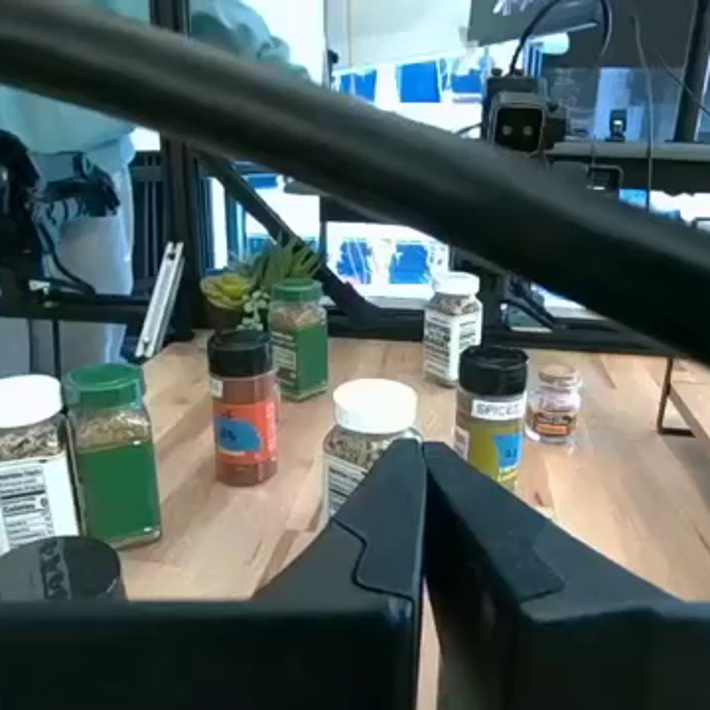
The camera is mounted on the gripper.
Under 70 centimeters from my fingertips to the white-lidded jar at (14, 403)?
yes
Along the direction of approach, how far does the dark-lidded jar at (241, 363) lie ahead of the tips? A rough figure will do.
Approximately 30 centimeters.
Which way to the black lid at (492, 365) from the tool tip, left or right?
Looks like right.
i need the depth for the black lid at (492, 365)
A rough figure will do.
Depth: 40 centimeters.
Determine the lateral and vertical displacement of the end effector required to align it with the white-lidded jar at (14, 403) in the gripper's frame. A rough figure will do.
It's 19 centimeters to the left and 8 centimeters down in the gripper's frame.
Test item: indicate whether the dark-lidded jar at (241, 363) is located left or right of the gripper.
Should be left.
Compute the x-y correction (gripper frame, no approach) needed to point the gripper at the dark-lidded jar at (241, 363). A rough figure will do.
In the gripper's own frame, pointing the fingers straight at the dark-lidded jar at (241, 363) calls for a shift of 9 centimeters to the left and 10 centimeters down.
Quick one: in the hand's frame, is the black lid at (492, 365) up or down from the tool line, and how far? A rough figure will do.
The up/down offset of the black lid at (492, 365) from the tool axis, in the end effector's frame, is 9 centimeters down.
